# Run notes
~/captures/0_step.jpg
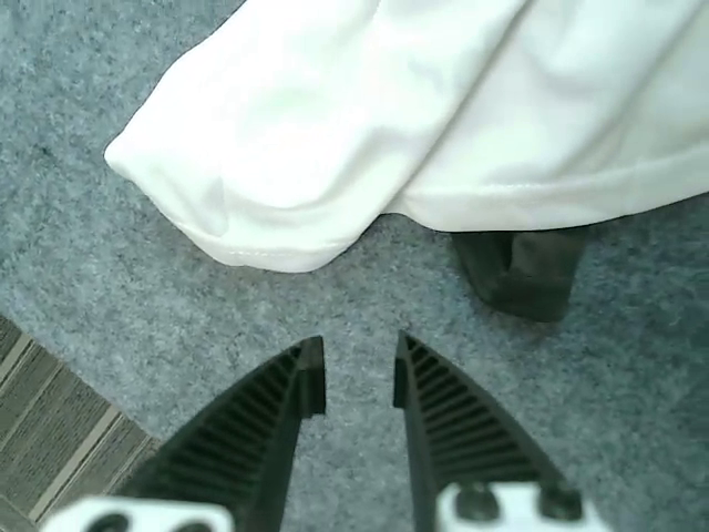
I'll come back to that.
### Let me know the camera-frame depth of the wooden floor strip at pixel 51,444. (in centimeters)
99.7 cm

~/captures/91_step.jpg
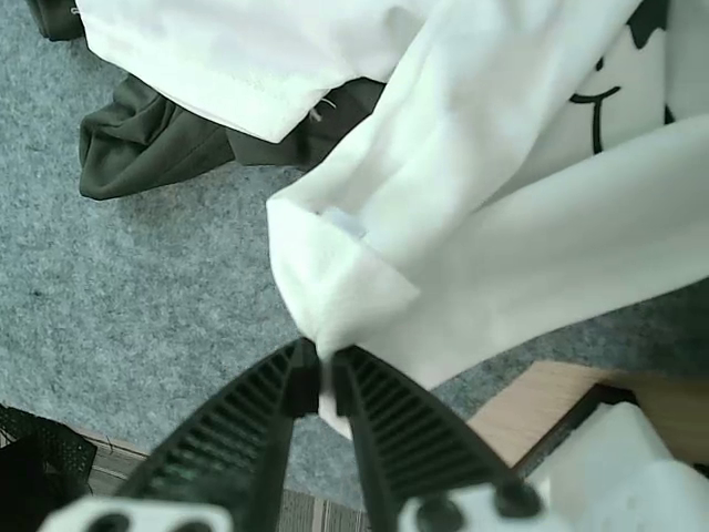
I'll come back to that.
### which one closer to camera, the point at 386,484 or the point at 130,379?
the point at 386,484

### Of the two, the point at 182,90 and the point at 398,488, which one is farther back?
the point at 182,90

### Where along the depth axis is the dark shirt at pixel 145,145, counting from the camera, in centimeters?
22.7 cm

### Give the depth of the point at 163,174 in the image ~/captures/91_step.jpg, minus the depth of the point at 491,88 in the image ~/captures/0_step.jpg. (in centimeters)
6.8 cm

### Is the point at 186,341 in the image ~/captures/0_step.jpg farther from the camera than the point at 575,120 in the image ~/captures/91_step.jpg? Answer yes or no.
yes

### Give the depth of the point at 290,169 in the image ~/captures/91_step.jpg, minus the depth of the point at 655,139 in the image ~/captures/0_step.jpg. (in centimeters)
5.4 cm

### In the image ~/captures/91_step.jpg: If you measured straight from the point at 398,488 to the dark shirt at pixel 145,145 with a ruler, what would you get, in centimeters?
19.9 cm

